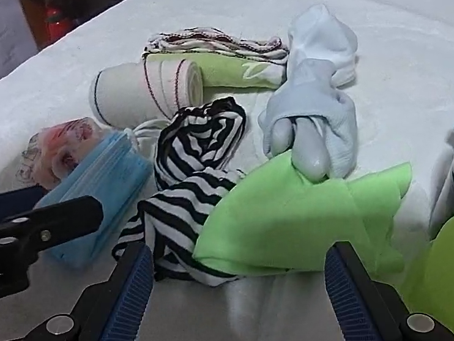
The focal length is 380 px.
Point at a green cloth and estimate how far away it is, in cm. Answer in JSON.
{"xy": [276, 221], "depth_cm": 15.5}
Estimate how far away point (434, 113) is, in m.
0.247
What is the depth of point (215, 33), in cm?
26.8
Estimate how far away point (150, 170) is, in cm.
23.8
